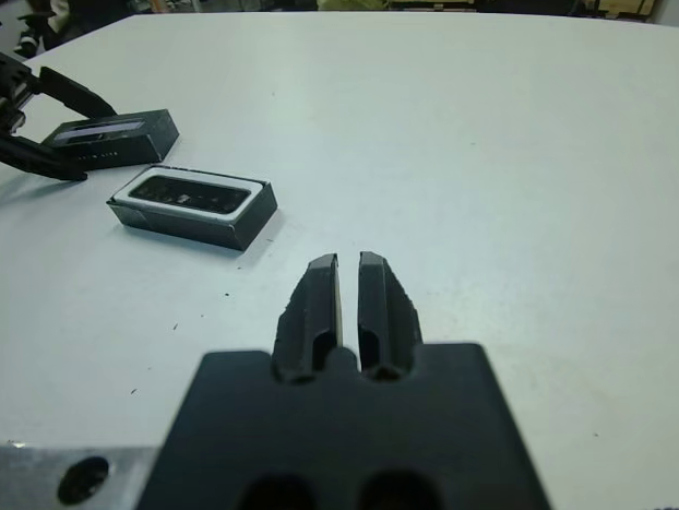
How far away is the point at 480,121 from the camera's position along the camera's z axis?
306 mm

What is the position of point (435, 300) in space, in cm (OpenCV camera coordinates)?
(5.3, 2.5, 17.6)

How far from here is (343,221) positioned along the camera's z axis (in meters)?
0.23

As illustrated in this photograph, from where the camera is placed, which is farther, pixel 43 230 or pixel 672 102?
pixel 672 102

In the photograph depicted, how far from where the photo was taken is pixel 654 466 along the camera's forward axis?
113 mm

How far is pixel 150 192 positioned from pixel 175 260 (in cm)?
5.6

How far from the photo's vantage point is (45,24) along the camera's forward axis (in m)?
1.59

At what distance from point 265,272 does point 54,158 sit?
0.23 metres

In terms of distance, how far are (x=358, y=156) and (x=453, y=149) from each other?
81mm

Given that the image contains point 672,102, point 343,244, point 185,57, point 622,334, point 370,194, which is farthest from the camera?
point 185,57

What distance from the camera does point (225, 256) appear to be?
21.5cm

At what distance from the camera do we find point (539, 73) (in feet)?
1.20

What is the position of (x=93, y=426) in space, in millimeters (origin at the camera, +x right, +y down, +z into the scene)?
(-113, 79, 146)

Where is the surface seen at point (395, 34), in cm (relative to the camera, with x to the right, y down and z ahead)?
(8.6, -33.6, 51.1)

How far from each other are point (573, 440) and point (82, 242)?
31.5cm

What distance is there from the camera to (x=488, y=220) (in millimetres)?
216

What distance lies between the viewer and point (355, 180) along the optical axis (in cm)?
26.1

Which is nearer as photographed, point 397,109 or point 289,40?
point 397,109

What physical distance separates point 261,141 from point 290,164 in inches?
2.18

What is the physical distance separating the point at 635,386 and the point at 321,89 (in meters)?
0.39

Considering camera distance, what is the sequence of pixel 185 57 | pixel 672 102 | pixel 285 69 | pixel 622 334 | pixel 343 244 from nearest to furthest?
pixel 622 334 → pixel 343 244 → pixel 672 102 → pixel 285 69 → pixel 185 57

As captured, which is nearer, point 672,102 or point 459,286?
point 459,286

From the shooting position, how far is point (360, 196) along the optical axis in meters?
0.25
